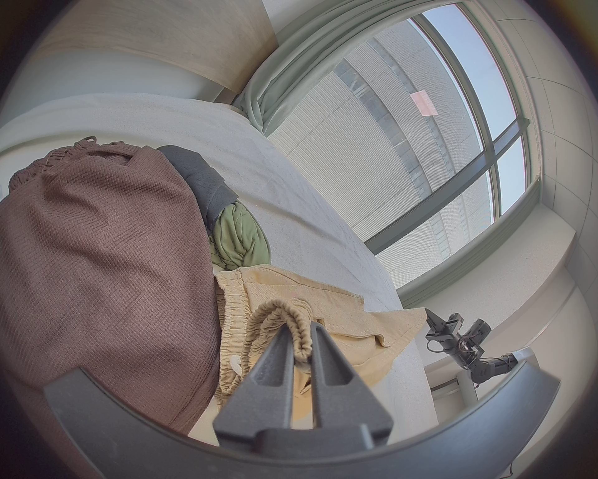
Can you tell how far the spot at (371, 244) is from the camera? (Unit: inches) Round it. It's about 58 inches away.
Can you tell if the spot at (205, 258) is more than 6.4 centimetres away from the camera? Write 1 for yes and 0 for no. 1
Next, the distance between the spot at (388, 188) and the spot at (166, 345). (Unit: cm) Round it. Straight line: 151 centimetres.
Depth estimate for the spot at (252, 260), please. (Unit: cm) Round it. Roughly 22 centimetres.
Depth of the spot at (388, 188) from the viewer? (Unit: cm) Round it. It's 121 centimetres away.
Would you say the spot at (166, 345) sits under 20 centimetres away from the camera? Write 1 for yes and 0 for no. 1
